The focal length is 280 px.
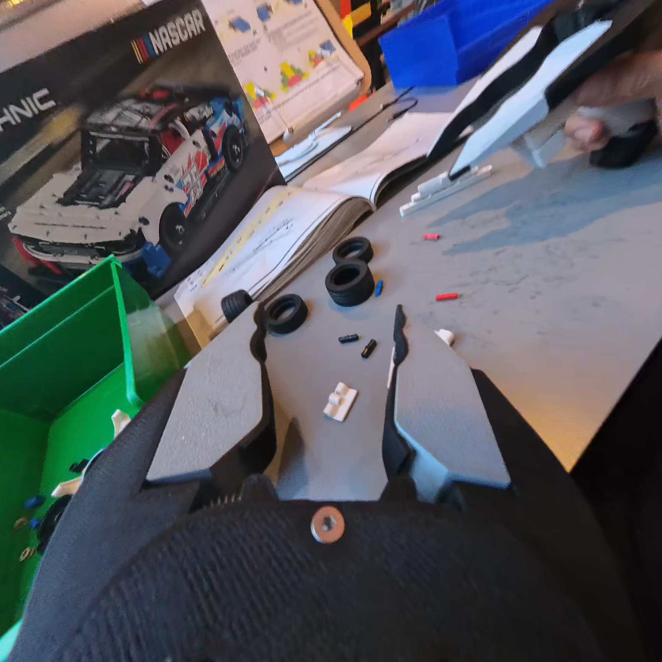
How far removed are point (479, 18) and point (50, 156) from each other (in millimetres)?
891

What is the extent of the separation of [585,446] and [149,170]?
52.1 centimetres

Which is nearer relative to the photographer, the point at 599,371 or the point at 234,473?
the point at 234,473

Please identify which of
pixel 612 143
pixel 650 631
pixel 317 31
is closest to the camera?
pixel 650 631

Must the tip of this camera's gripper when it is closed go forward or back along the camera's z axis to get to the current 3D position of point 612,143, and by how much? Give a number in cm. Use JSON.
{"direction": "forward", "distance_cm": 7.3}

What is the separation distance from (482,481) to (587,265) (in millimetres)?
208

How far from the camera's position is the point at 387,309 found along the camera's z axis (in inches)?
9.38

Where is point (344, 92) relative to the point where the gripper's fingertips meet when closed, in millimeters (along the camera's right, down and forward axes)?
(28, -457, 396)

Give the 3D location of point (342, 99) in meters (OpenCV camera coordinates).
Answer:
(0.023, -0.458, 0.549)

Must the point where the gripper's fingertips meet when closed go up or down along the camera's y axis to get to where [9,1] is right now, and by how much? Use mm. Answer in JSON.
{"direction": "up", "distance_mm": 334}

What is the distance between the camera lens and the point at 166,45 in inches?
13.19

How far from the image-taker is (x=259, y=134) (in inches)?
16.96

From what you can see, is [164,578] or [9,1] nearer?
[164,578]

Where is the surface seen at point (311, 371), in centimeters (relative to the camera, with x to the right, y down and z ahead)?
(-1.6, 3.3, 22.7)

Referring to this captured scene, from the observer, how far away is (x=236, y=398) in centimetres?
7.9

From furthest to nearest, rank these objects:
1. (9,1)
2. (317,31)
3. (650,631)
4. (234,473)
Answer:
(317,31) > (9,1) > (650,631) > (234,473)

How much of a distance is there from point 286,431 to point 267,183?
0.427 meters

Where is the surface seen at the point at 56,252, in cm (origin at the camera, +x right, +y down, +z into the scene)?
(-35.6, -10.1, 36.0)

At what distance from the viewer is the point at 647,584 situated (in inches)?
4.39

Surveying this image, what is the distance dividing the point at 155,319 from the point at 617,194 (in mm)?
407

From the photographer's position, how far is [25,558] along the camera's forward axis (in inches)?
7.93

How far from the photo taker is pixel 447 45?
50.4cm

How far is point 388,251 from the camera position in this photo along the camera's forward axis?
11.42 inches

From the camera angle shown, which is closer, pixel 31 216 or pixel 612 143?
pixel 612 143

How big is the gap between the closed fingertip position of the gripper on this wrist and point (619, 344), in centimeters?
16.0

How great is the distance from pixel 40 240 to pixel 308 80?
20.63 inches

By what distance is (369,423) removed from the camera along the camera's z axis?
0.590 ft
